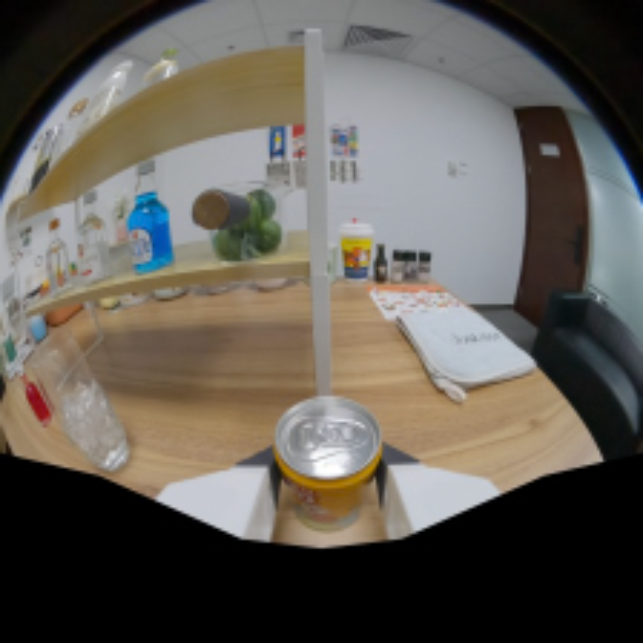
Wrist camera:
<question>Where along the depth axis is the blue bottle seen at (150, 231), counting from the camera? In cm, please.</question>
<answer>I'd estimate 15.2 cm.</answer>
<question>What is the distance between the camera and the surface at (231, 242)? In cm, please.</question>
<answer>The surface at (231, 242) sits about 15.2 cm away.</answer>
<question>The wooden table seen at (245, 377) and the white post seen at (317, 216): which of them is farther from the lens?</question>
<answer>The farther one is the wooden table.</answer>
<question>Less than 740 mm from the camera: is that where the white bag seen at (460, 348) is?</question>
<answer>Yes</answer>
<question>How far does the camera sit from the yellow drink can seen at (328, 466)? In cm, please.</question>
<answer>I'd estimate 9.8 cm.</answer>
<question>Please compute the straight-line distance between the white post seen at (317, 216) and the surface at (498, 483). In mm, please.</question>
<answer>About 259 mm apart.</answer>
